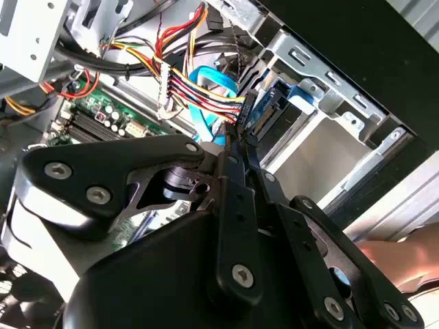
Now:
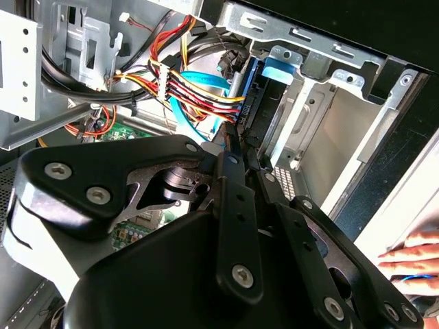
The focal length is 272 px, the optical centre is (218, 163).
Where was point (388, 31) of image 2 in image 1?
[399, 97]
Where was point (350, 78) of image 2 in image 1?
[354, 121]
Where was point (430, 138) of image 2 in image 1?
[398, 182]
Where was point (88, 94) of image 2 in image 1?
[83, 58]
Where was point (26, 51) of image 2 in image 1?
[51, 7]
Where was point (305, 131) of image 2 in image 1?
hidden
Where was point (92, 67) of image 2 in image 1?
[88, 26]
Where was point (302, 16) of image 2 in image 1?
[342, 65]
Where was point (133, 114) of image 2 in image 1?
[114, 84]
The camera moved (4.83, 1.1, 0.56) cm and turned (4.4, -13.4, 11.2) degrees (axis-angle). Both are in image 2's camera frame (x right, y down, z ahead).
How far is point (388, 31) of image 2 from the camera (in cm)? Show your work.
In image 1: (399, 97)
Lens distortion: small
Without the rotation = (399, 97) rotated by (-4.4, 13.4, -11.2) degrees = (484, 61)
Shift in x = 484 - 388 = 96 px
Pixels from centre = 484 - 218 = 266 px
Depth = (focal length × move right - pixels from centre × move ahead) / shift = (272 × 4.83 - 266 × 0.56) / 96 = (1313.76 - 148.96) / 96 = 1164.8 / 96 = 12.1 cm
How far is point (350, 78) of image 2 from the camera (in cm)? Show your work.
In image 1: (354, 121)
Lens distortion: small
Without the rotation = (354, 121) rotated by (-4.4, 13.4, -11.2) degrees = (432, 101)
Shift in x = 432 - 350 = 82 px
Pixels from centre = 432 - 218 = 214 px
Depth = (focal length × move right - pixels from centre × move ahead) / shift = (272 × 4.83 - 214 × 0.56) / 82 = (1313.76 - 119.84) / 82 = 1193.92 / 82 = 14.6 cm
